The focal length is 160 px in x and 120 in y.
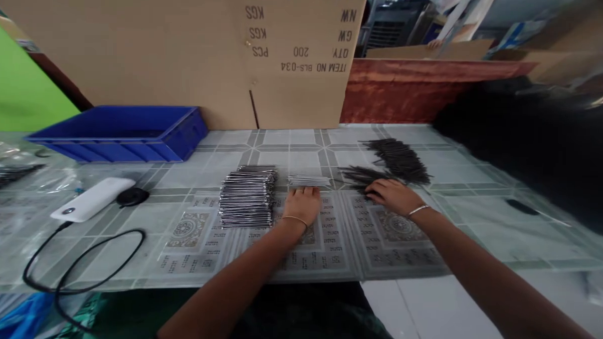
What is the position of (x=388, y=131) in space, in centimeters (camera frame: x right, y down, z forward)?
(39.5, -22.4, 72.5)

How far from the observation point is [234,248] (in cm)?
32.6

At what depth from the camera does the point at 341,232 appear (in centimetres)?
35.4

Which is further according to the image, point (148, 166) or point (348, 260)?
point (148, 166)

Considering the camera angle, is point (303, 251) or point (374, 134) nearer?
point (303, 251)

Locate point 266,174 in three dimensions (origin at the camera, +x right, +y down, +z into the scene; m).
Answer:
(-0.095, 0.019, 0.438)

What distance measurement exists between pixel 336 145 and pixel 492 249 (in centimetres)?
53.4

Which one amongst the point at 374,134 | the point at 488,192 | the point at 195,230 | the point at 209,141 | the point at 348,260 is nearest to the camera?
the point at 348,260

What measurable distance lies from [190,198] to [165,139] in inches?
9.08

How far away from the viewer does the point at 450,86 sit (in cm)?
62.5

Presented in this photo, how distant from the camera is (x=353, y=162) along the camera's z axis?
0.539 metres

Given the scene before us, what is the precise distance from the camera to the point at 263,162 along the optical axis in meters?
0.539

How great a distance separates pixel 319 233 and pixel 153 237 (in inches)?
14.27

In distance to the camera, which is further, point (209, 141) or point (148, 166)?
point (209, 141)

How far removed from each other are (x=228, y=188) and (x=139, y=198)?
9.81 inches

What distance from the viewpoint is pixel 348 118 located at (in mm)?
715

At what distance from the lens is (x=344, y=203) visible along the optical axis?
41.6cm

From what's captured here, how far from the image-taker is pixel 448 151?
61.9cm

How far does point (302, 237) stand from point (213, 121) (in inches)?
26.67

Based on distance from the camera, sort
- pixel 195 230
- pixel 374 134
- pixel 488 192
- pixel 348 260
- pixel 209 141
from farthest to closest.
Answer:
pixel 374 134 → pixel 209 141 → pixel 488 192 → pixel 195 230 → pixel 348 260

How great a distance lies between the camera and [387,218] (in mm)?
387

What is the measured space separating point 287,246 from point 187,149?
0.521m

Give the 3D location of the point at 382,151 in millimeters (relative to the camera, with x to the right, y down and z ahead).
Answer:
(287, -85, 566)
